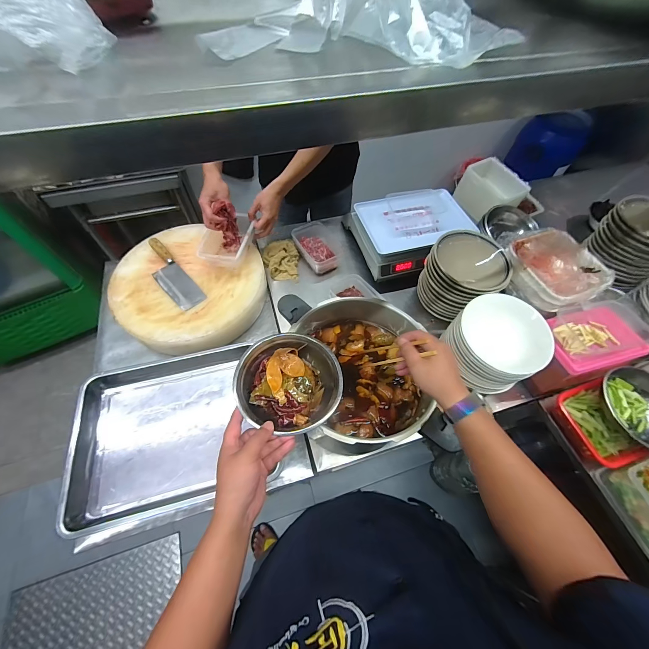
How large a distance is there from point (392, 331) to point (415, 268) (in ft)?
0.93

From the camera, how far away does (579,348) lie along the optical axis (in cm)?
62.2

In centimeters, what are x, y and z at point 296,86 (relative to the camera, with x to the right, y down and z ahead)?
(-2.4, -20.3, 24.6)

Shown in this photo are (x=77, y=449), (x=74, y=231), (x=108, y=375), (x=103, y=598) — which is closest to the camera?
(x=77, y=449)

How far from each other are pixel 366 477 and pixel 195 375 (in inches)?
39.11

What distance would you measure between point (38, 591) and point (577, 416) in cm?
182.4

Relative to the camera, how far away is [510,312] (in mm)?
702

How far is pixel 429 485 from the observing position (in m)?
1.35

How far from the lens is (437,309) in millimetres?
808

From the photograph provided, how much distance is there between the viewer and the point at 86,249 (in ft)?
4.83

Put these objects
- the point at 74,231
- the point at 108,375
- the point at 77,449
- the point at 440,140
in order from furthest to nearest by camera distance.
the point at 440,140, the point at 74,231, the point at 108,375, the point at 77,449

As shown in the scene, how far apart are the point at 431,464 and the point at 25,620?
1631 mm

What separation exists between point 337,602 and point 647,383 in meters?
0.81

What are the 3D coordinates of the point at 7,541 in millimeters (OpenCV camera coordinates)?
(-1261, 862, 1141)

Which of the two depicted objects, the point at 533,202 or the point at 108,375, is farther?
the point at 533,202

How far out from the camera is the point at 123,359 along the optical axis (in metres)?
0.79

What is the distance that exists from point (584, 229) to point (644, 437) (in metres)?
0.82

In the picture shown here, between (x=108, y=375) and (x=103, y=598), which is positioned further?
(x=103, y=598)

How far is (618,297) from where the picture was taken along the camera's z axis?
805 millimetres

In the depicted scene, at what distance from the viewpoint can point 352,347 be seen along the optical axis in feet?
2.27

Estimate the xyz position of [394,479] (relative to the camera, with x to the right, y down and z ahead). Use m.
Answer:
(0.333, 0.738, 1.365)

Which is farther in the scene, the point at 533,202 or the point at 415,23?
the point at 533,202

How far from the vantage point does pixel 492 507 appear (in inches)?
14.79
